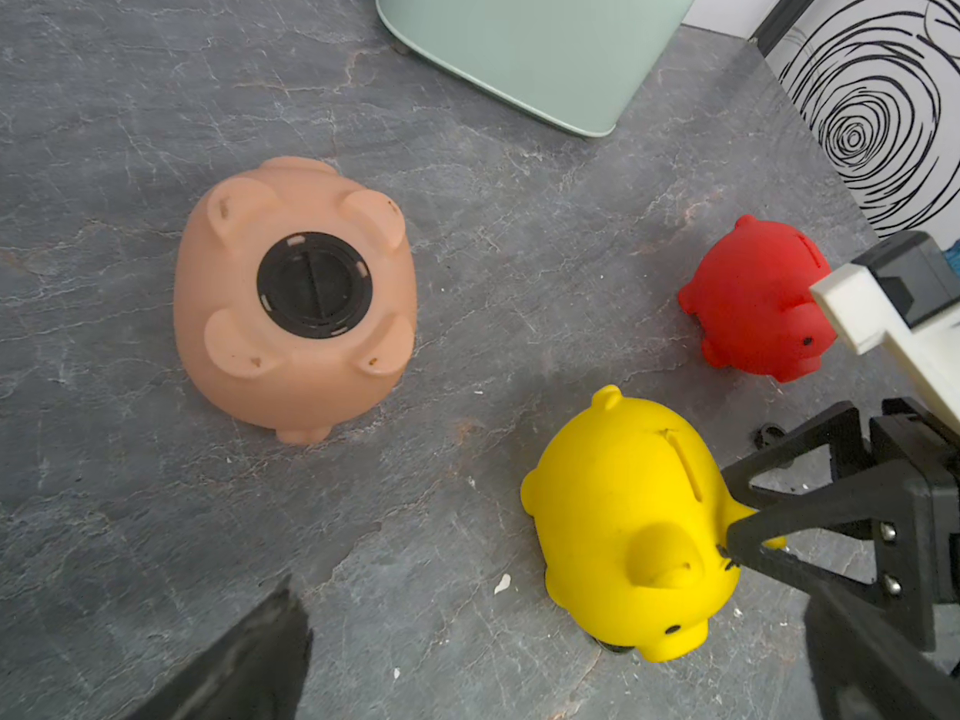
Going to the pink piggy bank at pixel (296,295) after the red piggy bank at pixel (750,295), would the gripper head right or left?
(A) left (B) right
A
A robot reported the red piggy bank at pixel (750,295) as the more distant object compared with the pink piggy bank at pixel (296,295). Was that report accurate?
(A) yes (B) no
A
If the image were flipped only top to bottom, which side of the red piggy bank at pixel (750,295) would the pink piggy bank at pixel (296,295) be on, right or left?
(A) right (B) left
B
